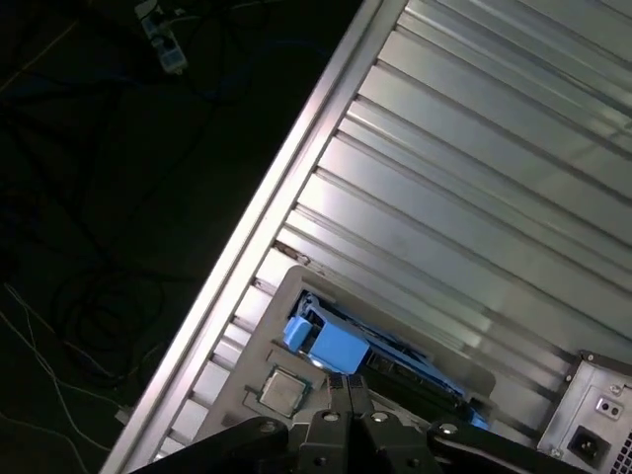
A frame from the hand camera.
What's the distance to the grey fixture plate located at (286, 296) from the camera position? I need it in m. 0.354
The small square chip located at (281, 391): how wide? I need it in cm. 3.5
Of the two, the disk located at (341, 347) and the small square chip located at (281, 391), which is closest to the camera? disk
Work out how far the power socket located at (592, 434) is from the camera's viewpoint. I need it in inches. 12.7
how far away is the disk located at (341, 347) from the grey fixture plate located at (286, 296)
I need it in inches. 6.1
